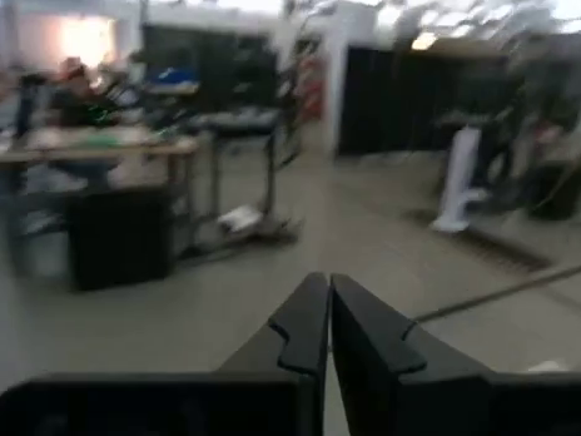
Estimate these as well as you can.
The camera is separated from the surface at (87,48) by 171.2 in.
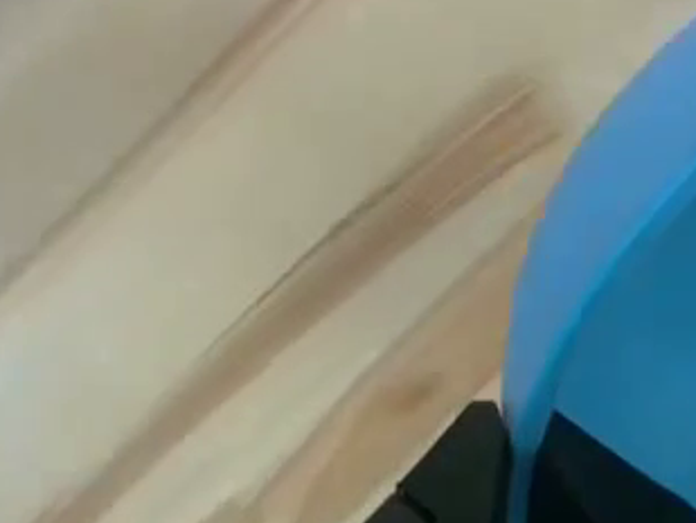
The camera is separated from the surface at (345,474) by 10.1 in.
